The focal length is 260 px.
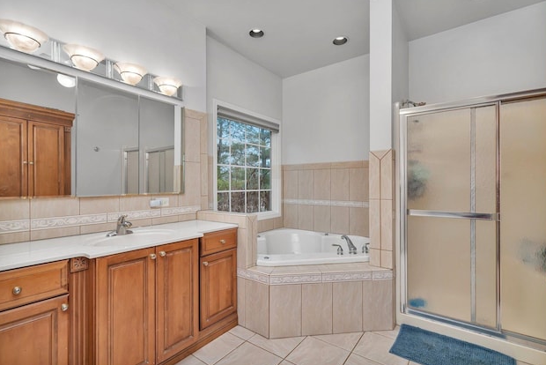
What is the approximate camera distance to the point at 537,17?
2.36 meters

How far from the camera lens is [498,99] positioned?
1919 mm

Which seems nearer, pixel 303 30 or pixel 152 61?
pixel 152 61

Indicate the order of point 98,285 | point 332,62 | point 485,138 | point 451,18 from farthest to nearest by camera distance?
point 332,62 → point 451,18 → point 485,138 → point 98,285

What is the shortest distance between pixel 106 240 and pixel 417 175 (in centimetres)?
243

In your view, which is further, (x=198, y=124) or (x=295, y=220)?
(x=295, y=220)

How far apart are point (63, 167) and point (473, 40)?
374cm

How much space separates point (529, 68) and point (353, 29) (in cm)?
163

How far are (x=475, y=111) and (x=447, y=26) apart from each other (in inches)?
49.6

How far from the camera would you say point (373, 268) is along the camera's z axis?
7.27ft

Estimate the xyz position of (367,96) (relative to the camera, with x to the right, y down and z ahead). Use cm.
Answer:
(115, -105, 320)

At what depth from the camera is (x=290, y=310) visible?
6.92 ft

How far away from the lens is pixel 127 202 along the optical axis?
2.06 meters

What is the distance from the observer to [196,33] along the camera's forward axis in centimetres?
260

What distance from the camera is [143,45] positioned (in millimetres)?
2182

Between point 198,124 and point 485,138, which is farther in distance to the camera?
point 198,124

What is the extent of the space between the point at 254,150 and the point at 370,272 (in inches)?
85.9

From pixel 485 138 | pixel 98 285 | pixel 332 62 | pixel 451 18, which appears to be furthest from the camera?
pixel 332 62

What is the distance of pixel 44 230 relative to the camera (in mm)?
1636

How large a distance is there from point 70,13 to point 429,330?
3.58 m

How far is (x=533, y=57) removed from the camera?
7.81 feet

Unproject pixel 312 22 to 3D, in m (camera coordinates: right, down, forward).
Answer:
(0.39, -1.59, 2.62)

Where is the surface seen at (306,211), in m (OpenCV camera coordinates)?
(0.47, 0.41, 3.69)
